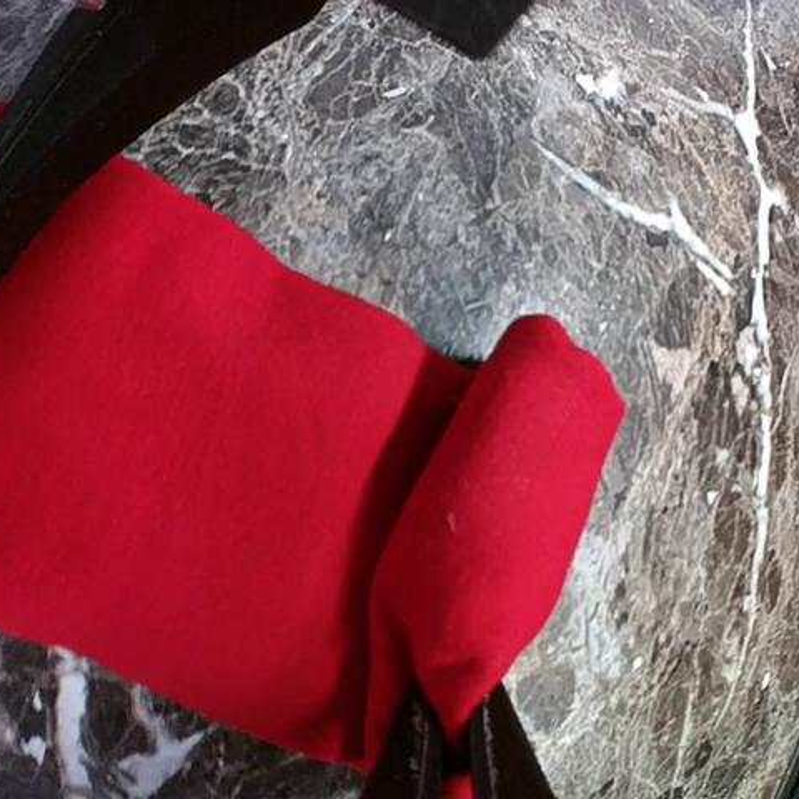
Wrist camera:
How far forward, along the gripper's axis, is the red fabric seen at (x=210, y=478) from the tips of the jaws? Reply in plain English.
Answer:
The red fabric is 0.013 m ahead.
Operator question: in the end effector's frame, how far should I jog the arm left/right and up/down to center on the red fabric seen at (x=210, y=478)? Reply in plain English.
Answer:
Shift 0.040 m to the left and 0.037 m up.
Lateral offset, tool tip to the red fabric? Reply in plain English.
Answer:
Maybe 0.040 m to the left.
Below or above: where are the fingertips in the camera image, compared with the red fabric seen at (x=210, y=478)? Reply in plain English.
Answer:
The fingertips appear below the red fabric seen at (x=210, y=478) in the camera image.
